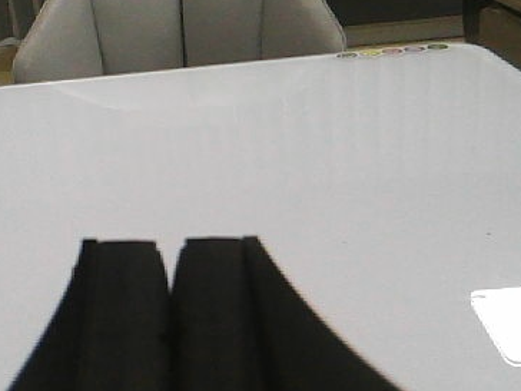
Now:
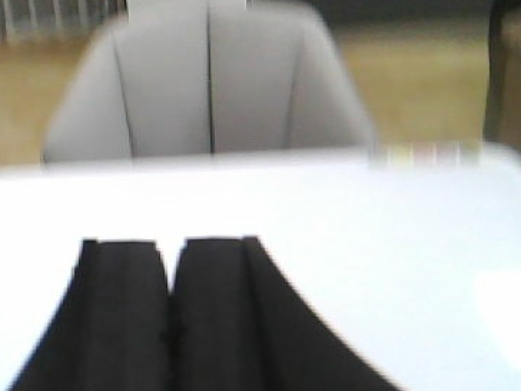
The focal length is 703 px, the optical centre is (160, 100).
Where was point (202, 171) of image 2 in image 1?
[173, 71]
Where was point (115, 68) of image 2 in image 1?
out of view
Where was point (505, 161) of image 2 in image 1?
[472, 48]
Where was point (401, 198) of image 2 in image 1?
[369, 78]
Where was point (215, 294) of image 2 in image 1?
on the gripper
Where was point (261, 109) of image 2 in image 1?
[232, 26]
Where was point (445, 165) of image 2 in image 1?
[413, 54]
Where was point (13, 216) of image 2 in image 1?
out of view
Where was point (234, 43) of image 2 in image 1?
out of view
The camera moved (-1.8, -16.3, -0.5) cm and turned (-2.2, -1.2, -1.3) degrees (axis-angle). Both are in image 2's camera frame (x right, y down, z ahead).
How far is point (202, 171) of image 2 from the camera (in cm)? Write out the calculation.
In image 1: (173, 71)
Lens distortion: small
Without the rotation = (173, 71) rotated by (2.2, 1.2, 1.3) degrees = (189, 44)
Disparity in y = 44 - 171 = -127 px
Pixels from centre = 44 - 100 = -56 px
Depth = (focal length × move down - pixels from centre × move ahead) / disparity = (703 × (-16.3) - (-56) × (-0.5)) / (-127) = (-11458.9 - 28) / (-127) = -11486.9 / (-127) = 90.4 cm
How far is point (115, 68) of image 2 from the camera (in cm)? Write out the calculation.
In image 1: out of view, so can't triangulate
Depth ≈ 109.2 cm
